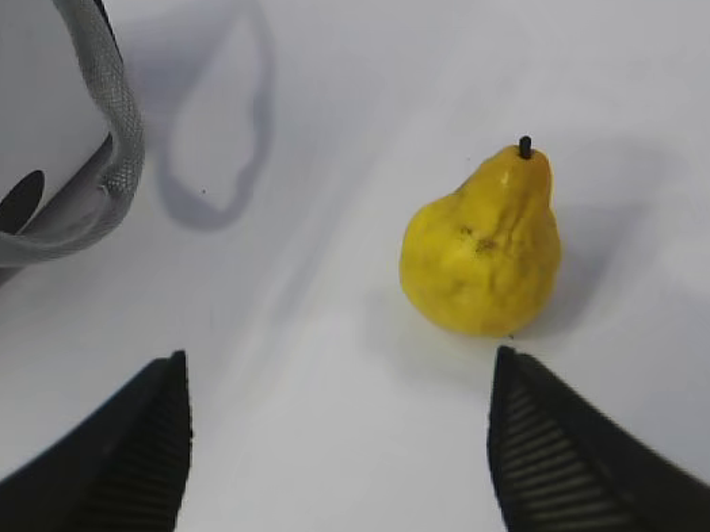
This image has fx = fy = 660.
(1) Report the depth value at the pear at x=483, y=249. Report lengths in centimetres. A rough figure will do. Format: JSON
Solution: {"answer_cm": 27}
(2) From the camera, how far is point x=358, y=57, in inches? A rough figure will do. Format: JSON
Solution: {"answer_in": 18}
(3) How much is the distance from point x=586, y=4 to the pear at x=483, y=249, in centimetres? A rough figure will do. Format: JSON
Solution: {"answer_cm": 26}
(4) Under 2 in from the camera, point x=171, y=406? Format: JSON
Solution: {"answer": false}
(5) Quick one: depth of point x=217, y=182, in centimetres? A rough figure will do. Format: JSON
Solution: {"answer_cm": 39}
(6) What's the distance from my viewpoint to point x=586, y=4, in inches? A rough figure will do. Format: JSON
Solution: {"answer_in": 18}
